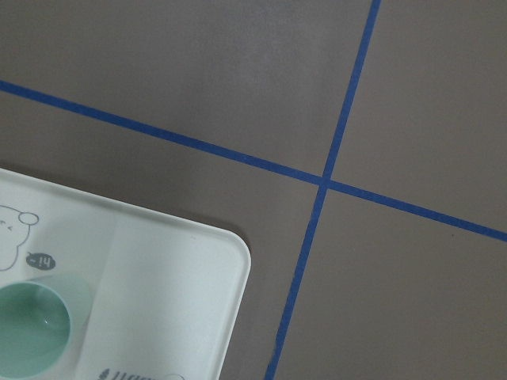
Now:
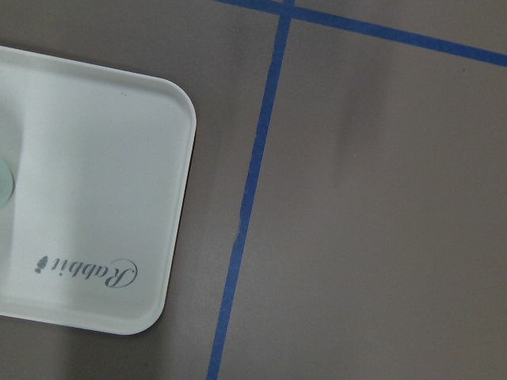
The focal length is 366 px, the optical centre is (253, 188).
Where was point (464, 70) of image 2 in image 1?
[454, 235]
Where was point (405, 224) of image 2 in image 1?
[407, 354]
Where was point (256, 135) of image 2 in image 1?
[294, 276]
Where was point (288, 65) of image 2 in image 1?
[323, 223]
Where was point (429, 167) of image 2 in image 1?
[426, 309]
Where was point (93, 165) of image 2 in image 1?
[161, 293]
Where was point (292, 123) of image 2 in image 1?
[323, 268]
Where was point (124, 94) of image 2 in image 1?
[193, 237]
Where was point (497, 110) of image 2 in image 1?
[477, 267]
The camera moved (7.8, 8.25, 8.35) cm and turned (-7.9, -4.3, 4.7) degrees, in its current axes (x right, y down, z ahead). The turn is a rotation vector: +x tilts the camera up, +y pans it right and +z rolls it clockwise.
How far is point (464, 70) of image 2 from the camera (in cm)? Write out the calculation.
Same point in image 1: (454, 235)
Lens distortion: small
Without the rotation = (454, 235) rotated by (7.9, 4.3, -4.7) degrees = (491, 167)
Parallax in y = 167 − 70 = 97 px
Pixels from centre = 167 − 188 = -21 px
Depth = (focal length × move down − pixels from centre × move ahead) ÷ parallax = (366 × 8.25 − (-21) × 8.35) ÷ 97 = (3019.5 − (-175.35)) ÷ 97 = 3194.85 ÷ 97 = 32.9 cm
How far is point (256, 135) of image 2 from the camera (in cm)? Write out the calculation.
Same point in image 1: (294, 276)
Lens distortion: small
Without the rotation = (294, 276) rotated by (7.9, 4.3, -4.7) degrees = (326, 220)
Parallax in y = 220 − 135 = 85 px
Pixels from centre = 220 − 188 = 32 px
Depth = (focal length × move down − pixels from centre × move ahead) ÷ parallax = (366 × 8.25 − 32 × 8.35) ÷ 85 = (3019.5 − 267.2) ÷ 85 = 2752.3 ÷ 85 = 32.4 cm
